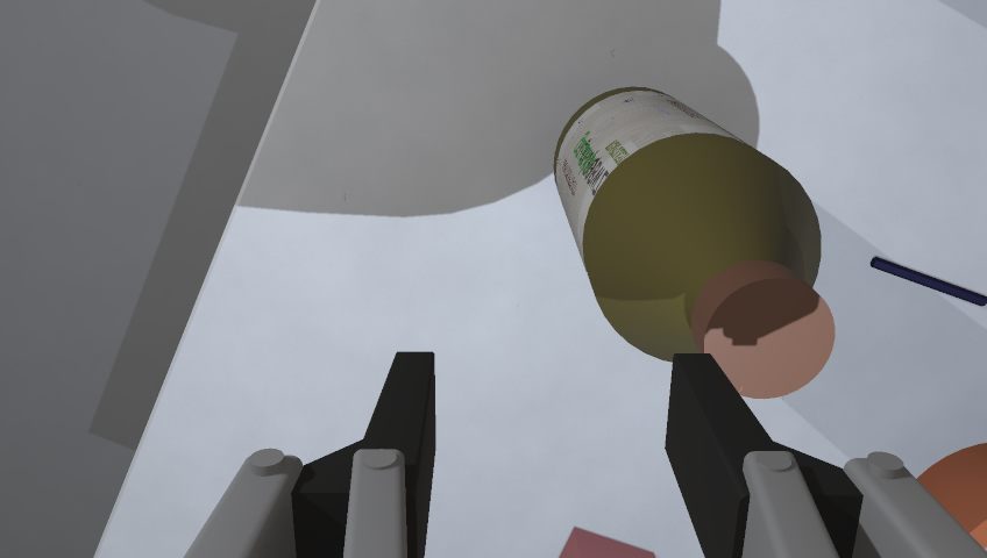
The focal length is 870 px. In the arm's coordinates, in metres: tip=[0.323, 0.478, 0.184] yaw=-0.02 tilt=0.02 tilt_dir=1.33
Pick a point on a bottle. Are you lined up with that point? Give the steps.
Bottle: pixel (695, 241)
Spot straight below the gripper: (511, 153)
Gap right in the picture ~ 0.042 m
Gap up in the picture ~ 0.010 m (as if seen from straight overhead; perspective puts the point's pixel below the landing spot)
Picture right, in the arm's axes = (cos(yaw), sin(yaw)) = (cos(-0.02), sin(-0.02)) = (1.000, -0.020)
Picture up, in the arm's axes = (-sin(yaw), cos(yaw)) = (0.020, 1.000)
Move = gap right * picture right + gap up * picture up = 0.042 * (1.000, -0.020) + 0.010 * (0.020, 1.000) = (0.042, 0.009) m
Goal = tip + move = (0.323, 0.478) + (0.042, 0.009) = (0.365, 0.487) m
Distance to move = sqrt(0.042**2 + 0.009**2) = 0.043 m
Lined up (within 0.02 m)? 0.043 >= 0.02, so no
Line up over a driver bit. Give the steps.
Driver bit: pixel (928, 281)
Spot straight below the gripper: (511, 153)
Gap right in the picture ~ 0.193 m
Gap up in the picture ~ -0.058 m
Picture right, in the arm's axes = (cos(yaw), sin(yaw)) = (cos(-0.02), sin(-0.02)) = (1.000, -0.020)
Picture up, in the arm's axes = (-sin(yaw), cos(yaw)) = (0.020, 1.000)
Move = gap right * picture right + gap up * picture up = 0.193 * (1.000, -0.020) + (-0.058) * (0.020, 1.000) = (0.192, -0.062) m
Goal = tip + move = (0.323, 0.478) + (0.192, -0.062) = (0.515, 0.416) m
Distance to move = sqrt(0.192**2 + (-0.062)**2) = 0.202 m
Lined up before moving (within 0.02 m)? 0.202 >= 0.02, so no
